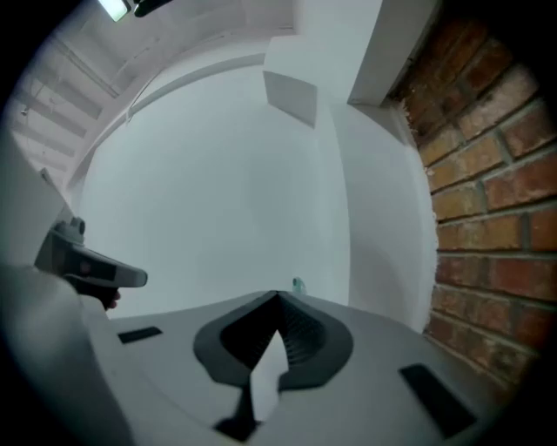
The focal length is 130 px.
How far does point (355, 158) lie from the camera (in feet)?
0.714

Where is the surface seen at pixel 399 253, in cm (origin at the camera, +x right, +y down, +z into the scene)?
(21.8, 5.6, 18.5)

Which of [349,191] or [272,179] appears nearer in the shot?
[349,191]

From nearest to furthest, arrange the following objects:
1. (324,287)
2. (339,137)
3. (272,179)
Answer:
1. (339,137)
2. (324,287)
3. (272,179)

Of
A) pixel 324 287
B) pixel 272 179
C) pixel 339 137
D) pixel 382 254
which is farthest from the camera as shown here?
pixel 272 179

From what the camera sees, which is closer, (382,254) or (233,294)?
(382,254)

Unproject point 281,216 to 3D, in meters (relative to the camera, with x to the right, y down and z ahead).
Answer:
(0.006, -0.018, 0.361)

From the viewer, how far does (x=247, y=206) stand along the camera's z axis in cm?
37.0

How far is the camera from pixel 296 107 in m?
0.360

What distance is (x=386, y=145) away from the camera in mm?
212

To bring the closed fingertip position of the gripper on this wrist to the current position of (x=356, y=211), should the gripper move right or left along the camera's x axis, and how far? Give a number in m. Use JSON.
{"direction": "right", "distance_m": 0.139}

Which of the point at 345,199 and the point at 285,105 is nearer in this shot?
the point at 345,199

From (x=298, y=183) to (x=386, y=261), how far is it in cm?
28.9

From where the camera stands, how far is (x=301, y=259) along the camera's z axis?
13.46 inches

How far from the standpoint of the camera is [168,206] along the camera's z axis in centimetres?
38.5

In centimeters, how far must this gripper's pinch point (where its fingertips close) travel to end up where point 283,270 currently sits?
24.8

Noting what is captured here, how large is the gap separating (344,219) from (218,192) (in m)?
0.353

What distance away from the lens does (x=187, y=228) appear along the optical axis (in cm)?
37.2

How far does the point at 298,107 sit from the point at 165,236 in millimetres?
632

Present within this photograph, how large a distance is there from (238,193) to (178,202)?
0.226 m

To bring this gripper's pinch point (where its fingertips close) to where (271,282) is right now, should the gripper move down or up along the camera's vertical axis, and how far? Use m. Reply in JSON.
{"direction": "down", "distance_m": 0.110}

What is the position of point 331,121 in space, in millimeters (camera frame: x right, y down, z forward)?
(116, -228, 241)

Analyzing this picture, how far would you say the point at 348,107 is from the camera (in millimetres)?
233

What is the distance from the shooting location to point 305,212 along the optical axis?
1.173 ft

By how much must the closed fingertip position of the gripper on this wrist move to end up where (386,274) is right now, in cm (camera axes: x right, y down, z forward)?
(19.6, 3.8, 7.8)

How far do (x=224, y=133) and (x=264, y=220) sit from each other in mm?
361

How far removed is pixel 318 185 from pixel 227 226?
288mm
